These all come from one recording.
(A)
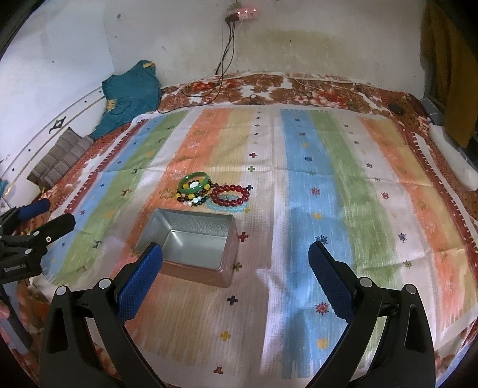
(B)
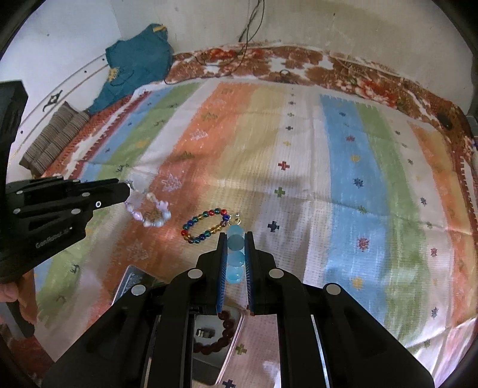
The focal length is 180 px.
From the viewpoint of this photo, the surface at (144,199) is 302 mm away.
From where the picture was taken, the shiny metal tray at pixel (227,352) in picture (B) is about 161 mm away.
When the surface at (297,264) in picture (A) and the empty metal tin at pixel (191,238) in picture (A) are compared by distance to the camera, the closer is the surface at (297,264) in picture (A).
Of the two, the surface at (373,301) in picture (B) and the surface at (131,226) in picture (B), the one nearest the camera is the surface at (373,301) in picture (B).
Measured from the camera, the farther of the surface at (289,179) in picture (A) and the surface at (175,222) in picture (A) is the surface at (289,179) in picture (A).
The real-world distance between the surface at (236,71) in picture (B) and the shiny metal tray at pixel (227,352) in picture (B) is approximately 775 mm.
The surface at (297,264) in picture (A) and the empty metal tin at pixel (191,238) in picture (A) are 189 mm apart.
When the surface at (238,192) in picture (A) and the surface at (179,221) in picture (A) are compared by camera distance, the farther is the surface at (238,192) in picture (A).
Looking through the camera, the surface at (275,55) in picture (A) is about 768 mm away.
